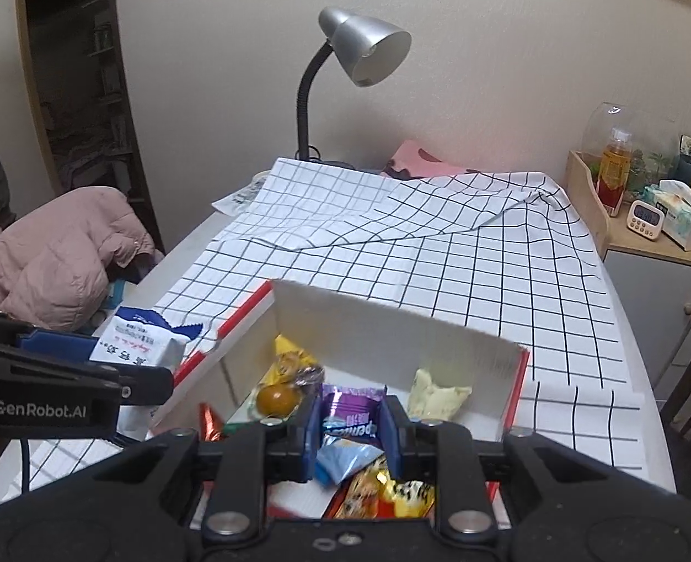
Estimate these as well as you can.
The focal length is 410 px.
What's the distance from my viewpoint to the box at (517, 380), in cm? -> About 32.3 cm from the camera.
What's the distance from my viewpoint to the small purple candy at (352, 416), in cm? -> About 13.8 cm from the camera.
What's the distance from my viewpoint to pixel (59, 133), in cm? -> About 290.8 cm from the camera.
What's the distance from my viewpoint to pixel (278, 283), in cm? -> About 44.5 cm from the camera.
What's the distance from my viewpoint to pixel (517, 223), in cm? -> About 72.8 cm from the camera.
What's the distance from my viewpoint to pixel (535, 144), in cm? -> About 90.9 cm from the camera.
